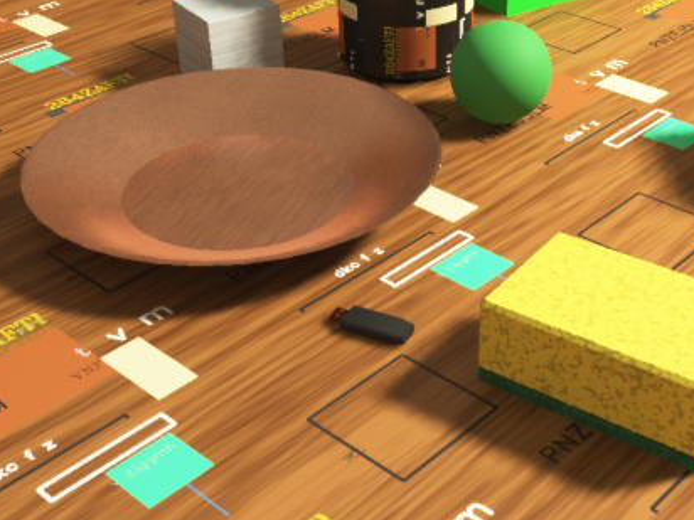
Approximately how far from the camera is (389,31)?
0.661 meters

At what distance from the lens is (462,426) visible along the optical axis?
1.394 ft

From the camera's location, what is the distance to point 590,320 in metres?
0.412

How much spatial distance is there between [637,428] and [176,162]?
0.983 ft

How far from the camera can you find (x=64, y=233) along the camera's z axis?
50.6cm

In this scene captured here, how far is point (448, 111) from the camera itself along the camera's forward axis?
0.651 meters

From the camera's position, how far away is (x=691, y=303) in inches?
16.47

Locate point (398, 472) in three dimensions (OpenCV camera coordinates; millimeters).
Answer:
(19, 77, 406)

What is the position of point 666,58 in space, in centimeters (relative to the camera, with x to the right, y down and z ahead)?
(20.2, -12.8, 70.5)

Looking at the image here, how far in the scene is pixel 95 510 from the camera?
0.397 metres

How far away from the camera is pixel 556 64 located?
27.61 inches

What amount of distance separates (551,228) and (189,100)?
0.222 m

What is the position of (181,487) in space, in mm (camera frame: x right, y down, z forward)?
(-59, 81, 405)

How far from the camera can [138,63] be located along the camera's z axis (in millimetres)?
723
